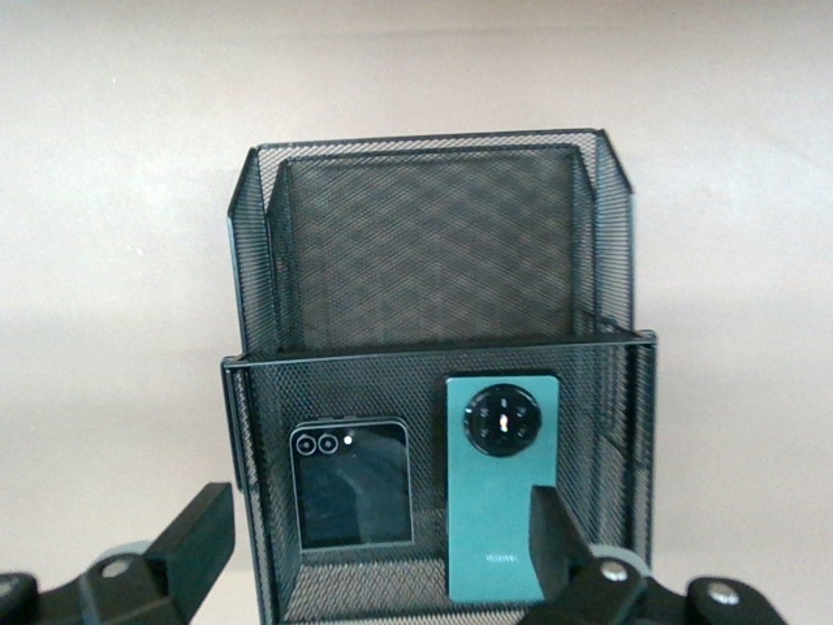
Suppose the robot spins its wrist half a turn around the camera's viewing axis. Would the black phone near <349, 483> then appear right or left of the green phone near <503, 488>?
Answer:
right
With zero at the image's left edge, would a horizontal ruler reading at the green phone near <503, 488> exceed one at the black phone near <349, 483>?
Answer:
yes
